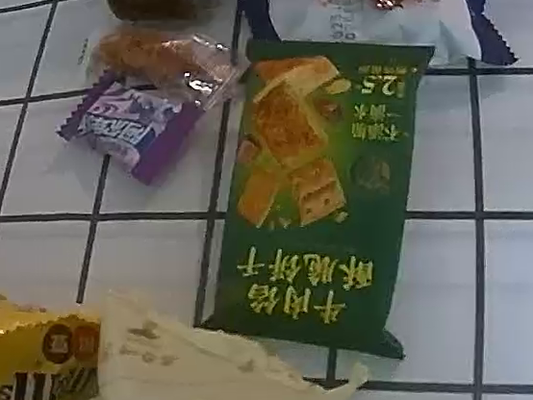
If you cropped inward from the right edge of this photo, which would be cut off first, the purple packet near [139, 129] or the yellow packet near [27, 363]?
the purple packet
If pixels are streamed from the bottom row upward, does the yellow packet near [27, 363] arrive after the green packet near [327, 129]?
no
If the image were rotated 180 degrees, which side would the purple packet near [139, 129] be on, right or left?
right
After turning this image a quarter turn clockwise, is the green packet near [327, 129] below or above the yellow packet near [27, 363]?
below
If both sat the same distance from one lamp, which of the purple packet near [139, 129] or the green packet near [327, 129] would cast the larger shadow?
the green packet
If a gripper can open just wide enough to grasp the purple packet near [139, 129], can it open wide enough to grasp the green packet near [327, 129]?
no
